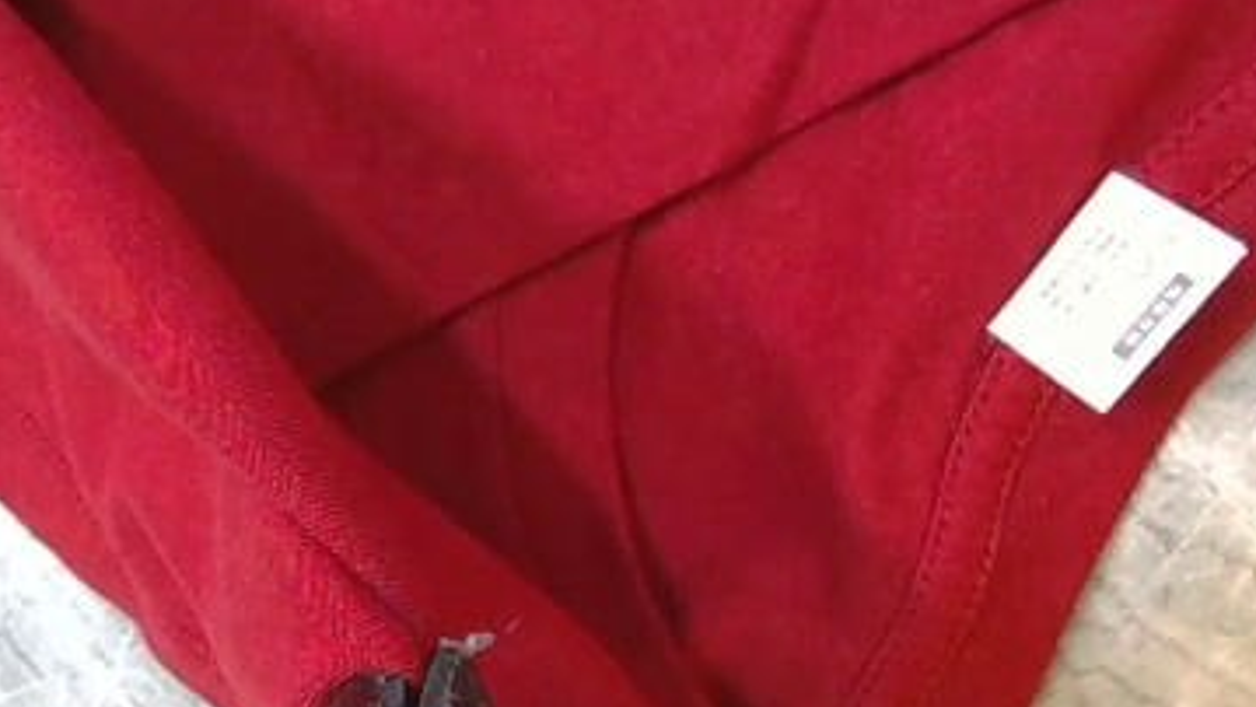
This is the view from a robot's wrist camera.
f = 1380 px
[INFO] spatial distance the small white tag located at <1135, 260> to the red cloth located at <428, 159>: 10.0 cm
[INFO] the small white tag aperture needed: 2.5 cm
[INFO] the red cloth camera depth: 20.9 cm
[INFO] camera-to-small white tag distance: 17.3 cm
